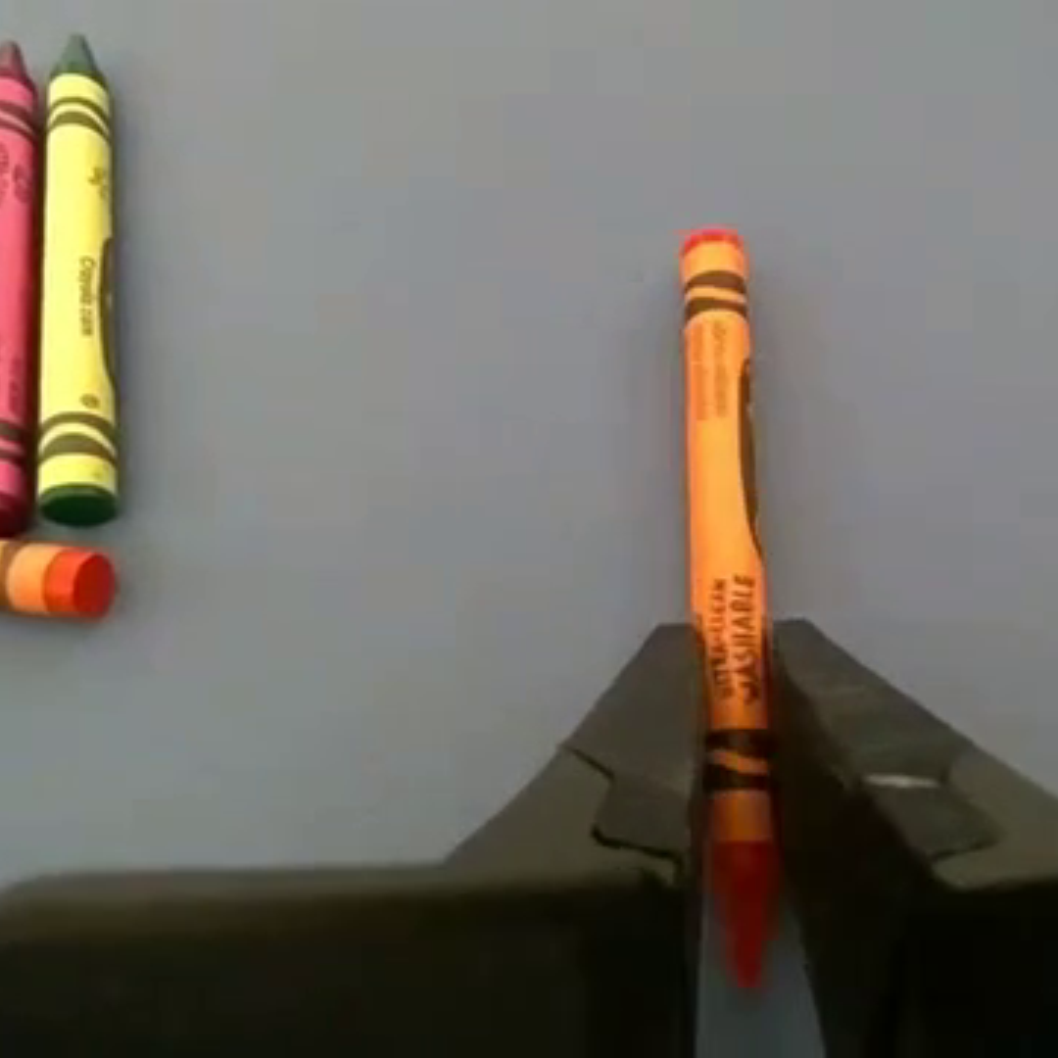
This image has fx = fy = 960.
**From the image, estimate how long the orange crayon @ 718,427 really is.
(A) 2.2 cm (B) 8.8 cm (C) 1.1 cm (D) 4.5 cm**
B

